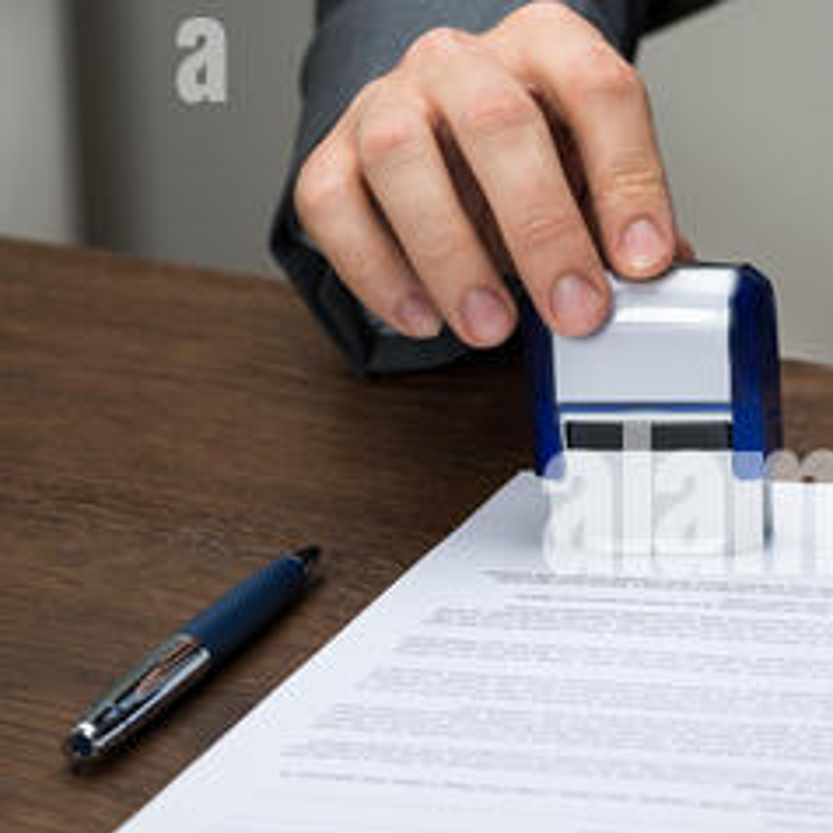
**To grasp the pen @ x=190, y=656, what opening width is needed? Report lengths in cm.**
Approx. 1.3cm

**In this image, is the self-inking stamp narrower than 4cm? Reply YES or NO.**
NO

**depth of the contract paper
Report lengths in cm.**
Approx. 73.4cm

